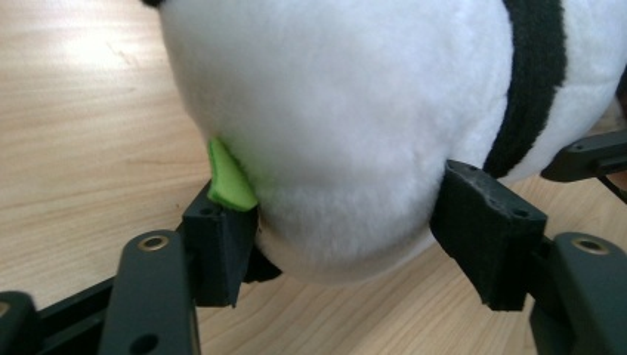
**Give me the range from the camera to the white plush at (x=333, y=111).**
Around 81 mm.

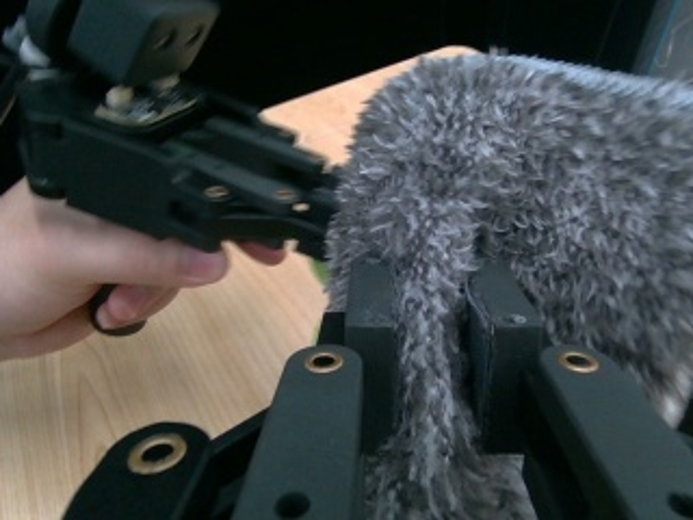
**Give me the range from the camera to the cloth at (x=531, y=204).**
Around 90 mm.

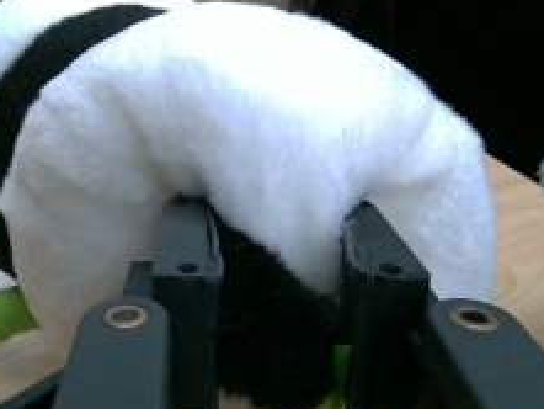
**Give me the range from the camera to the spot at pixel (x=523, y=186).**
Around 603 mm.

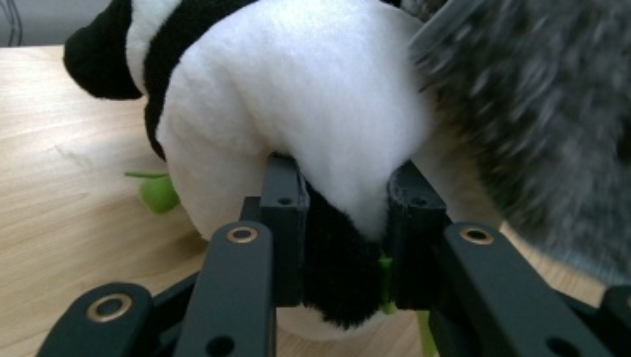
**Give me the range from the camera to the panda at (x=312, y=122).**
Around 83 mm.

